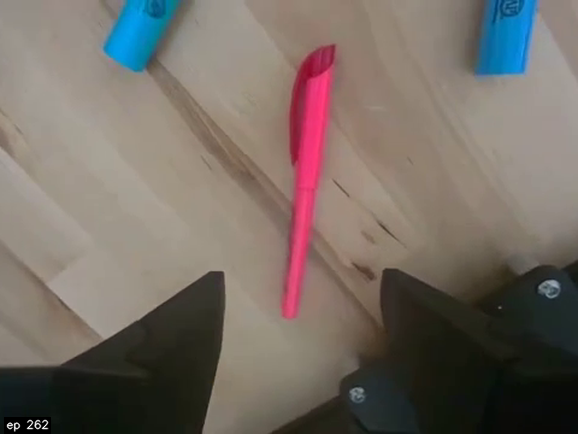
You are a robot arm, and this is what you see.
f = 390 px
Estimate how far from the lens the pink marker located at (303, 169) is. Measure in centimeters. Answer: The pink marker located at (303, 169) appears at a camera distance of 18.6 cm.
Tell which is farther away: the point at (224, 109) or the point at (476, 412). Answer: Looking at the point at (224, 109) and the point at (476, 412), the one further back is the point at (224, 109).
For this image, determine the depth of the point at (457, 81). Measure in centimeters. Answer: The camera is separated from the point at (457, 81) by 17.7 cm.
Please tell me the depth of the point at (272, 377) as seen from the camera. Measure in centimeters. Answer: The camera's distance to the point at (272, 377) comes out to 23.9 cm.
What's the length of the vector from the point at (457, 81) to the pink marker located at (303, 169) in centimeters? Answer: The segment joining the point at (457, 81) and the pink marker located at (303, 169) has a length of 7.9 cm.
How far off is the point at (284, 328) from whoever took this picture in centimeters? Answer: The picture puts the point at (284, 328) at a depth of 22.6 cm.
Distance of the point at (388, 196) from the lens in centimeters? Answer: Measured from the camera, the point at (388, 196) is 19.8 cm away.
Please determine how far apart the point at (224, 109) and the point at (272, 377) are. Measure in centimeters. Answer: The estimated distance from the point at (272, 377) to the point at (224, 109) is 16.2 cm.
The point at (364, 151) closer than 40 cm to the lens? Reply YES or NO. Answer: YES.
